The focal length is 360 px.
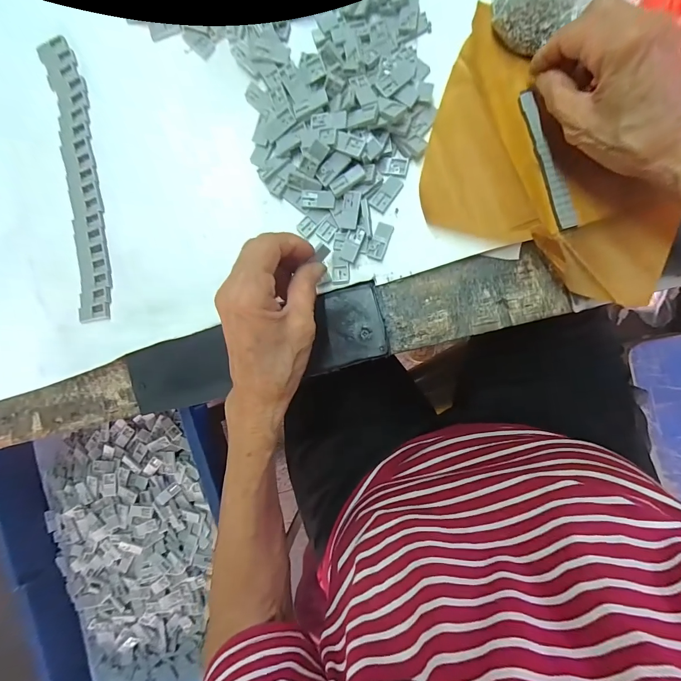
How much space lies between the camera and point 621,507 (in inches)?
8.40

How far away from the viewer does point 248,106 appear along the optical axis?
296 mm

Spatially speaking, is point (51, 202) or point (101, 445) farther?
point (101, 445)

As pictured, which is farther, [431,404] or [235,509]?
[431,404]

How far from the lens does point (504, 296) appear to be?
10.90 inches

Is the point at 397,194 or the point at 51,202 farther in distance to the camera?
the point at 51,202

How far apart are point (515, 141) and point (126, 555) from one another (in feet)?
2.096

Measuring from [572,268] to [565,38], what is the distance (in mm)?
143

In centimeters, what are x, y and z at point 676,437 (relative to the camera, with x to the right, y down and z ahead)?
(72.5, 20.9, 76.9)

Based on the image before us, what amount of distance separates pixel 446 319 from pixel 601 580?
0.583 feet

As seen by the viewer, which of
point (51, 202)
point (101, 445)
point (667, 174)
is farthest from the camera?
point (101, 445)

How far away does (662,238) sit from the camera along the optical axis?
24.3 cm

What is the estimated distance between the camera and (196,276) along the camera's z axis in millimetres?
308

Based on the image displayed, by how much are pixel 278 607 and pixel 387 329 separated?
0.759ft

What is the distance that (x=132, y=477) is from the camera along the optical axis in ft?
1.550

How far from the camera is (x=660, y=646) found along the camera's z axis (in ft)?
0.486

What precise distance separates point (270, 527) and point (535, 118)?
0.362m

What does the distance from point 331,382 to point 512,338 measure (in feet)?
0.631

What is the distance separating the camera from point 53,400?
0.326m

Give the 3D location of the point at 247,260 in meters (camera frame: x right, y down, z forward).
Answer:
(-0.057, -0.049, 0.216)

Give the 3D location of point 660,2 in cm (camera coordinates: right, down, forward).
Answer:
(20.0, -21.1, 22.3)

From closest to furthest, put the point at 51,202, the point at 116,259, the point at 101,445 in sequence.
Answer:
the point at 116,259 → the point at 51,202 → the point at 101,445

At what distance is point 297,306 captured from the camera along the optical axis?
0.232 metres
